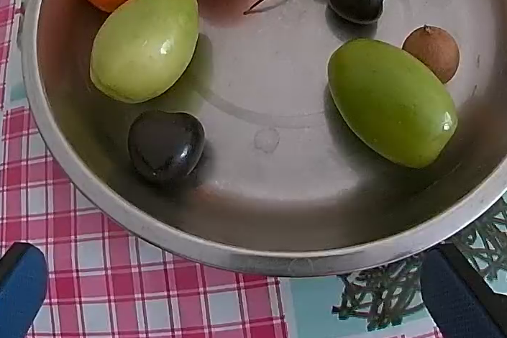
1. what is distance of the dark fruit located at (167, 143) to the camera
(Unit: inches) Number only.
6.3
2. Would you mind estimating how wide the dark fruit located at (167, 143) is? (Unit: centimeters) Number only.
2.8
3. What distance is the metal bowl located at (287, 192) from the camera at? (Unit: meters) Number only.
0.170
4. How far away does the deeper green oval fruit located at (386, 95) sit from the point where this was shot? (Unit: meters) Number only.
0.146
